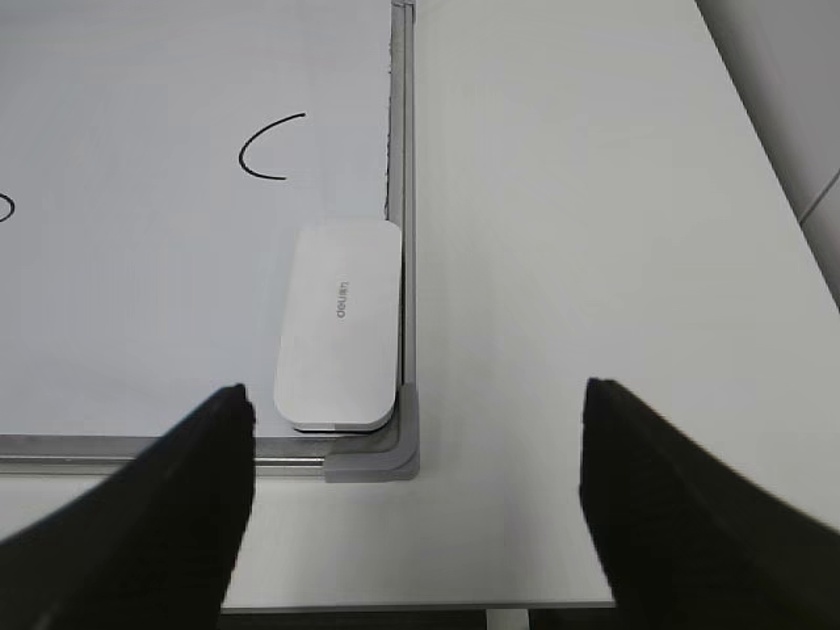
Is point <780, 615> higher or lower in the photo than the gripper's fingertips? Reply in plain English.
Point <780, 615> is lower in the photo.

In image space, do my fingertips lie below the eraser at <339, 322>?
Yes.

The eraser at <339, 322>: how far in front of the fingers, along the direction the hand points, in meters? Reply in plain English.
Still 0.210 meters.

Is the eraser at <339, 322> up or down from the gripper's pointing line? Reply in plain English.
Move the gripper down.

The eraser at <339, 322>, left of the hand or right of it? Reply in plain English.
Left, that's it.

